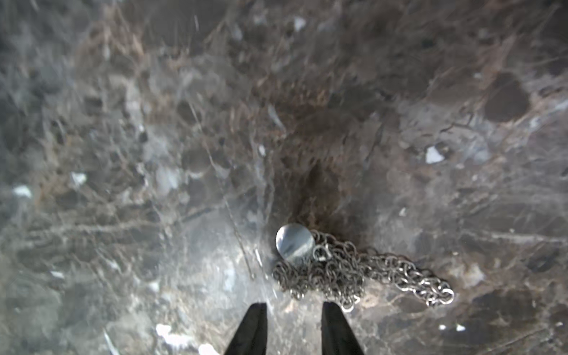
Q: Which of these two is further from the camera: the surface at (379,282), the surface at (323,320)?
A: The surface at (379,282)
Q: Which of these two is further from the camera: the surface at (276,268), the surface at (461,52)?
A: The surface at (276,268)
Q: Work out how far the surface at (447,79) is from the camera's viewpoint. Report lengths in mm.
A: 85 millimeters
Q: Compute the depth of the surface at (457,202) in camera coordinates. Report lengths in mm.
A: 95 millimeters
Q: Camera distance of the surface at (151,169)? Report lengths in mm.
A: 104 millimeters
